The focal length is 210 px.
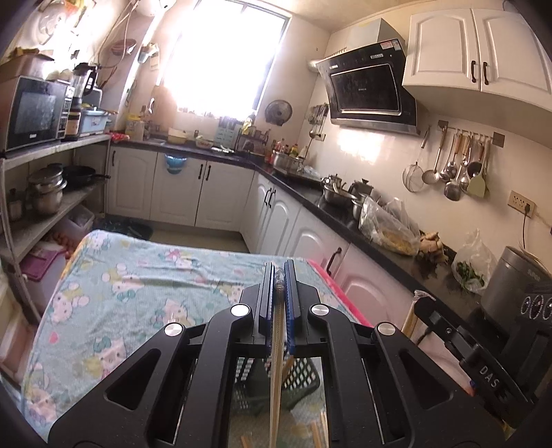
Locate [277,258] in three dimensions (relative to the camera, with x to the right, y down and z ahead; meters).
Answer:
(0.007, 0.134, 0.738)

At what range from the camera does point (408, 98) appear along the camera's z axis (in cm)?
87.3

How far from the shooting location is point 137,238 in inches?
55.20

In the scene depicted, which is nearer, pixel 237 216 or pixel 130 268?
pixel 130 268

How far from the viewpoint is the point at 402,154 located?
3.584ft

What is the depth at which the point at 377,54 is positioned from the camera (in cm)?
85.3

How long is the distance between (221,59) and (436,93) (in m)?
2.056

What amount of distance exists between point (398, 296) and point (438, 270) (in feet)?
0.755

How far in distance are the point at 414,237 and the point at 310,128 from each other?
1779 millimetres

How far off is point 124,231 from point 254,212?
3.551ft

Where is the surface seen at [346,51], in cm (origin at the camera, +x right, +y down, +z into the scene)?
(48.0, -113.7, 103.6)

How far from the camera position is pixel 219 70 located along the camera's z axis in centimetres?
179.2

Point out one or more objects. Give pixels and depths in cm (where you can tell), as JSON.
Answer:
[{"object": "table", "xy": [137, 285], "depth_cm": 39.7}, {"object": "black counter", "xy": [391, 264], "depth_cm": 53.2}, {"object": "black perforated utensil basket", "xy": [296, 377], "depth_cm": 25.1}, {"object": "microwave", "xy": [34, 110]}]

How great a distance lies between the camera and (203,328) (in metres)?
0.073

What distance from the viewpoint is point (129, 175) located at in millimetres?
1359

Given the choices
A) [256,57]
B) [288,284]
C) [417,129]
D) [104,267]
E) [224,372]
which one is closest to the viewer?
[224,372]

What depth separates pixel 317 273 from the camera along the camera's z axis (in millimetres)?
713

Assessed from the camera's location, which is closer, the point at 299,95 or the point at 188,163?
the point at 188,163
